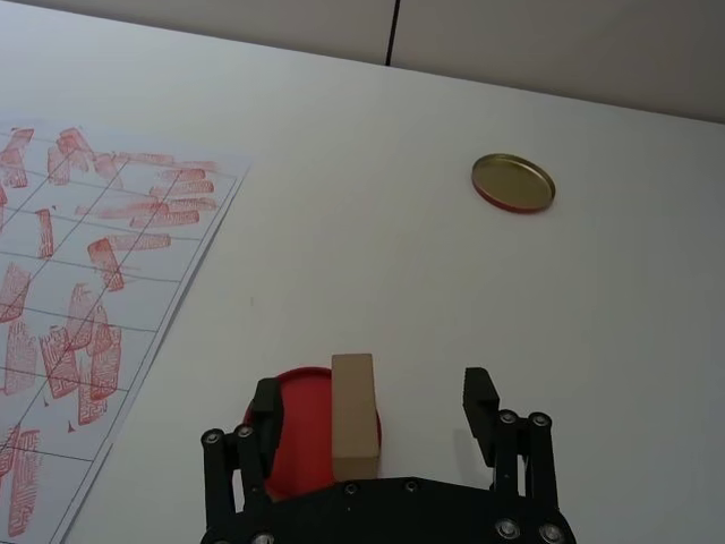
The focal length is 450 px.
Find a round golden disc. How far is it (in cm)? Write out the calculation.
Pixel: (506, 180)
Edge pixels: (472, 167), (551, 199)
Size in pixels = √((551 - 472)² + (199 - 167)²) = 85 px
True size ≈ 6.3 cm
Distance = focal length · true size / size in pixels = 450 · 6.3 / 85 = 33.4 cm
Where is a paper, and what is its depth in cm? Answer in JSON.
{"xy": [111, 215], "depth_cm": 28.1}
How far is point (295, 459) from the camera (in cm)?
20.2
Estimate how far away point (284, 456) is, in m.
0.203
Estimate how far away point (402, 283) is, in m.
0.278
